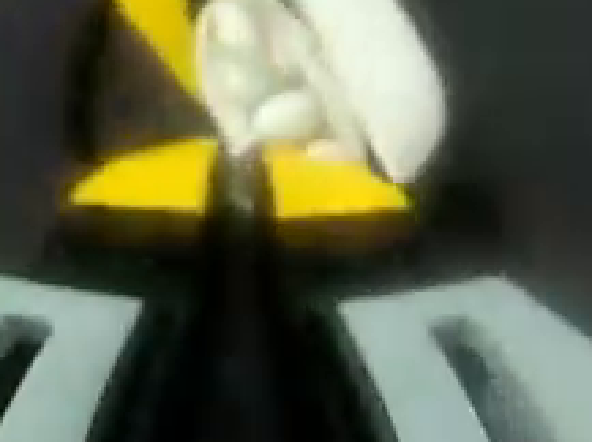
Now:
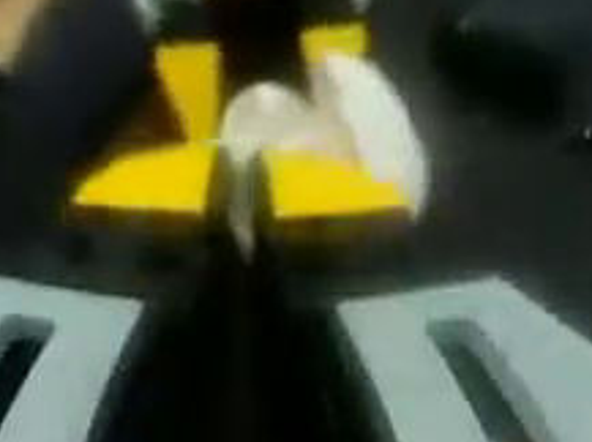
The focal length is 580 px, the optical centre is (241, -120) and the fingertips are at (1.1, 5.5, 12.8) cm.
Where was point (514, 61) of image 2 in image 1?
out of view
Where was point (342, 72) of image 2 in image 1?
out of view
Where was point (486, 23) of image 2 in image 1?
out of view
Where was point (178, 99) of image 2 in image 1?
[142, 23]
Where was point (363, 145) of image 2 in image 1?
[352, 63]
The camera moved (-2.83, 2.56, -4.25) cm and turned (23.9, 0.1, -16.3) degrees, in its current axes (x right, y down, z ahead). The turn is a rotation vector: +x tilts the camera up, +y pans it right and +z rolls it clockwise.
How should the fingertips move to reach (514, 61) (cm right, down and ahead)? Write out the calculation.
In image 1: out of view, so can't triangulate
Estimated depth ≈ 21.3 cm
Right of the camera ≈ 11.3 cm
Down from the camera ≈ 7.5 cm
From the fingertips = (right, down, depth) - fingertips = (11.3, 7.5, 21.3) - (1.1, 5.5, 12.8) = (10.2, 2.0, 8.5) cm
Would closing now pinch that exact spot? no
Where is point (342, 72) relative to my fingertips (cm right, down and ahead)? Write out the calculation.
In image 1: out of view, so can't triangulate
Estimated depth ≈ 14.8 cm
Right of the camera ≈ 2.7 cm
Down from the camera ≈ 5.2 cm
From the fingertips = (right, down, depth) - fingertips = (2.7, 5.2, 14.8) - (1.1, 5.5, 12.8) = (1.6, -0.3, 2.0) cm
Would closing now pinch that exact spot? no
